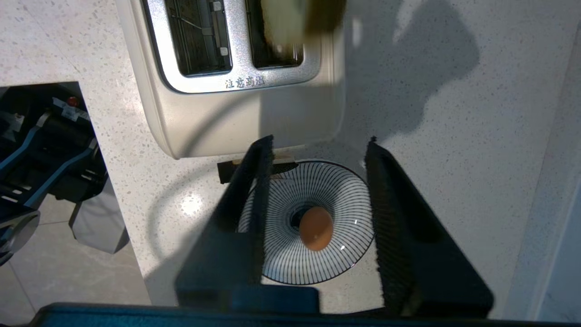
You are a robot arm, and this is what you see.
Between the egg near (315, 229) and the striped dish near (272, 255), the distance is 76 millimetres.
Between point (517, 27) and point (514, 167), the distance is 191 millimetres.
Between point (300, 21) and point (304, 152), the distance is 226 millimetres.
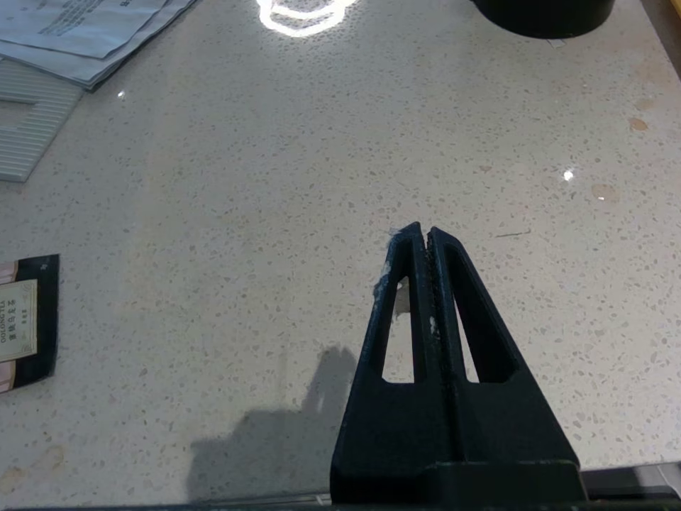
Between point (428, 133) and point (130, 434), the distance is 280 millimetres.
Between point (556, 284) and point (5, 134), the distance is 420 millimetres.
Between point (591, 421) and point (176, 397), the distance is 233 millimetres.
